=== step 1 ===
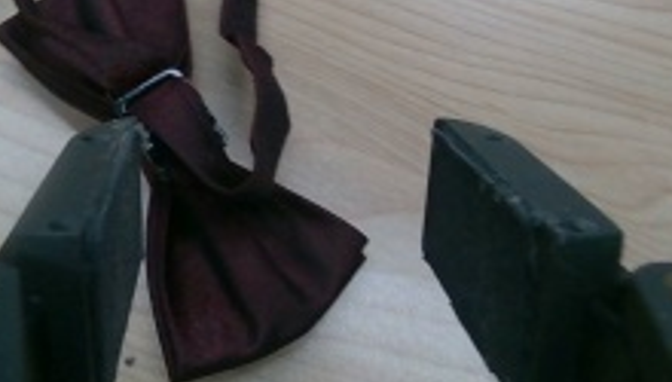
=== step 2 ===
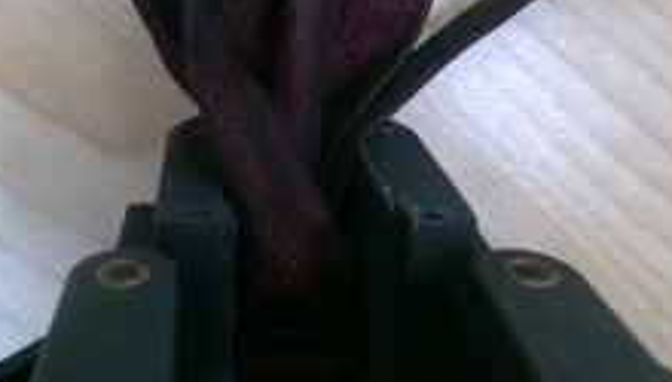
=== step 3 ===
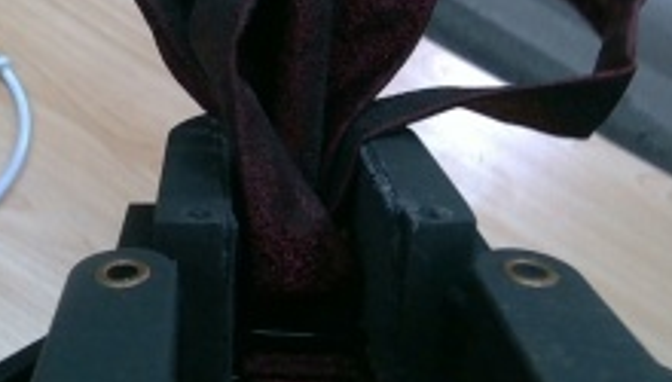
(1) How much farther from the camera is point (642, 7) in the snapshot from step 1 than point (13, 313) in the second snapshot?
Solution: 4.5 inches
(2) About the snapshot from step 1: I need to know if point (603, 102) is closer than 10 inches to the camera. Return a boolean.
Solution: true
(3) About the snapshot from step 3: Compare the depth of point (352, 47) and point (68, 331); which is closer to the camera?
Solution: point (68, 331)
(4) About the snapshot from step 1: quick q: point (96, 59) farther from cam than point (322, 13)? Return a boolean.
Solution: false
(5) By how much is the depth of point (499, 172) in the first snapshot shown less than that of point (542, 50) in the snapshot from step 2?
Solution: 1.0 inches
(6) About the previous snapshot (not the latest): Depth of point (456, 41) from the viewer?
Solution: 3.7 inches
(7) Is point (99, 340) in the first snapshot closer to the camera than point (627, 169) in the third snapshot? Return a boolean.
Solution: true
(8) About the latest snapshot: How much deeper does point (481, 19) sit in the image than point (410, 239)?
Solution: 56.3 inches
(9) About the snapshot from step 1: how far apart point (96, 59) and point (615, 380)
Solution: 5.4 inches
